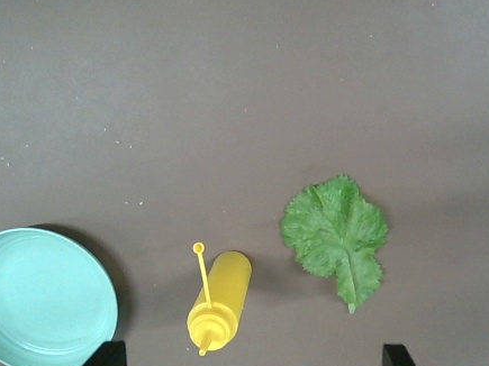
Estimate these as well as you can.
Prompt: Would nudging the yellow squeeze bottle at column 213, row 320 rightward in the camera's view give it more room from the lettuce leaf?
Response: no

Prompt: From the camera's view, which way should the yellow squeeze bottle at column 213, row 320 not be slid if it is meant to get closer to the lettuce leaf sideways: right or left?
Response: left

